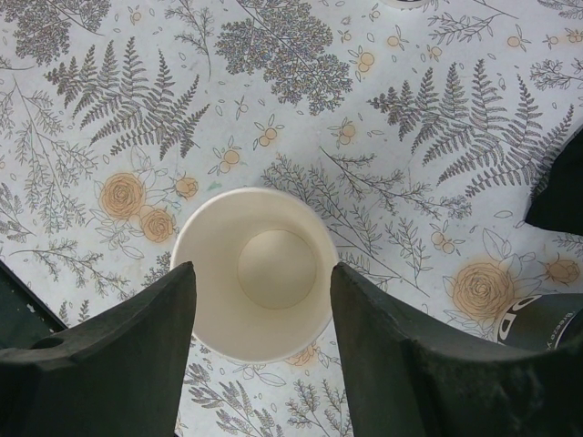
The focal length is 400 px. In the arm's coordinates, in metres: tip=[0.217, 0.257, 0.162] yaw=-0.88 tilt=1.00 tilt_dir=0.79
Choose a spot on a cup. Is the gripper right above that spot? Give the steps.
Cup: pixel (253, 241)
Spot straight below the gripper: (295, 269)
Error right in the image ≈ -0.030 m
Error up in the image ≈ 0.021 m
Image right, in the arm's axes = (cos(yaw), sin(yaw)) = (cos(-0.88), sin(-0.88)) = (0.637, -0.771)
Image up, in the arm's axes = (-sin(yaw), cos(yaw)) = (0.771, 0.637)
Move = error right * image right + error up * image up = -0.030 * (0.637, -0.771) + 0.021 * (0.771, 0.637) = (-0.003, 0.037) m
Goal = tip + move = (0.217, 0.257) + (-0.003, 0.037) = (0.214, 0.294) m
Distance to move = sqrt((-0.003)^2 + 0.037^2) = 0.037 m
Lined up (within 0.02 m)? 0.037 >= 0.02, so no
